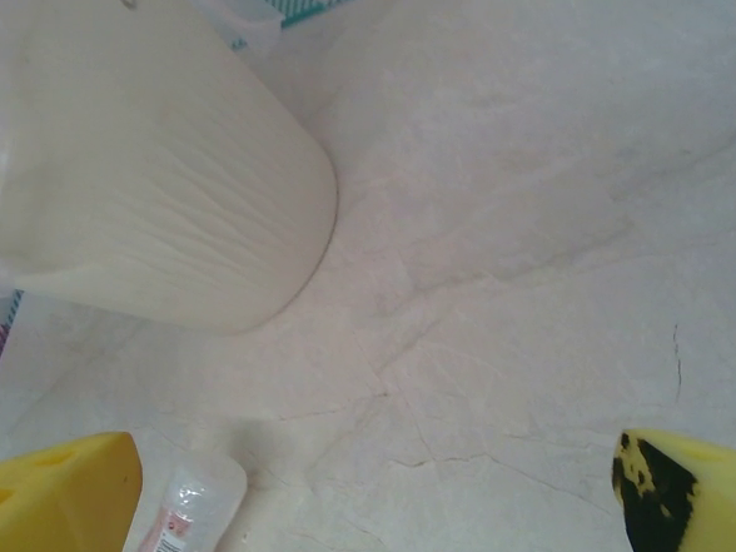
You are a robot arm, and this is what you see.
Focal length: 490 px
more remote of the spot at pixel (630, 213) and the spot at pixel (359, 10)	the spot at pixel (359, 10)
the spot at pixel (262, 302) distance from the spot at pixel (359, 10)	33.9 cm
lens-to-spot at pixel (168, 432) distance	46.2 cm
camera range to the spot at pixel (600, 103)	34.8 cm
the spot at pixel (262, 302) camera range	41.8 cm
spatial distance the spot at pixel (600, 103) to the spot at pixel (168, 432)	46.0 cm
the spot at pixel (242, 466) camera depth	40.4 cm
